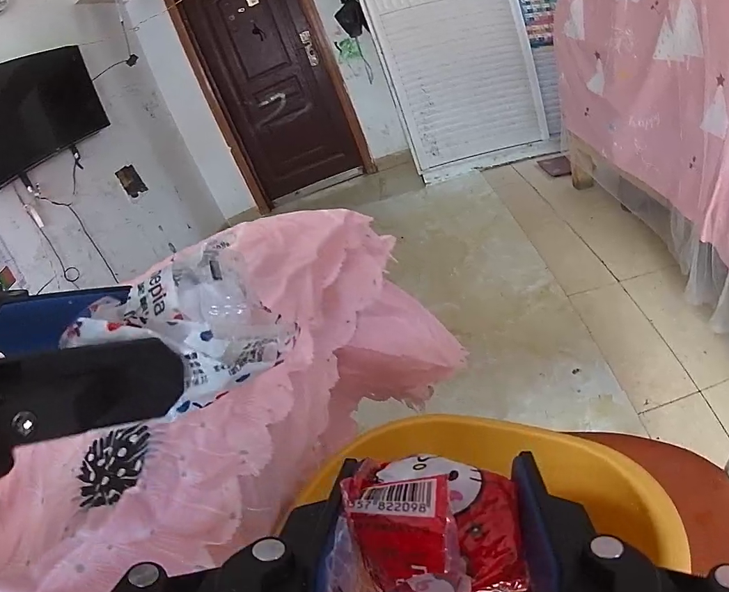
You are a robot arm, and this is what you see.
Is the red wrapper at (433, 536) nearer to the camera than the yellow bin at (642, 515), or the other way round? red wrapper
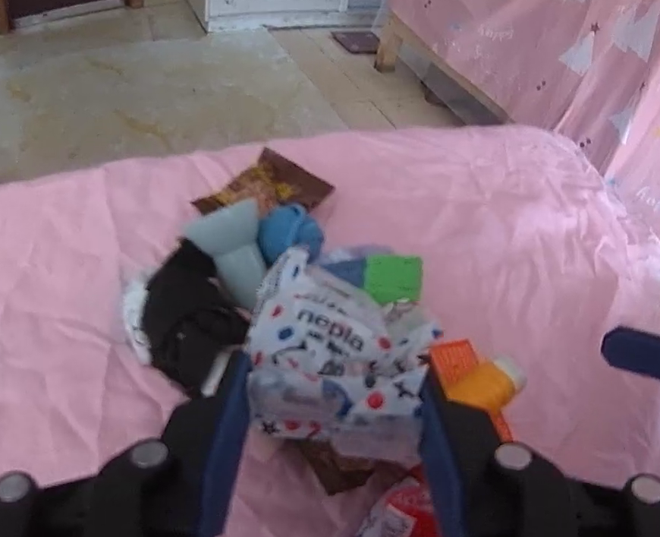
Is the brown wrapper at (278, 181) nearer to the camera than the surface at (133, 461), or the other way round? surface at (133, 461)
